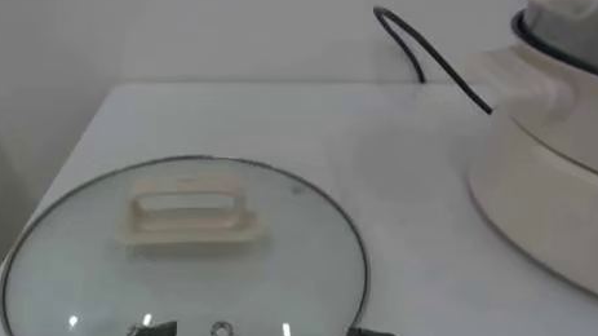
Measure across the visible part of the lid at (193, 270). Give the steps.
Physical size: about 28.0 cm
Endpoints: (0, 298), (363, 246)
Apparent size = sqrt((363 - 0)^2 + (298 - 246)^2) = 367 px
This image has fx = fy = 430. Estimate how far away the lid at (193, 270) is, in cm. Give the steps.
Distance from the camera = focal length * physical size / apparent size = 430 * 28.0 / 367 = 32.8 cm
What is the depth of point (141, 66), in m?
0.610
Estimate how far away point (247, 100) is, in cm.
57.7
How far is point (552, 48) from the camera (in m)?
0.290
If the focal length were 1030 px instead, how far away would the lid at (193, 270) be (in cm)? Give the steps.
Distance from the camera = focal length * physical size / apparent size = 1030 * 28.0 / 367 = 78.6 cm
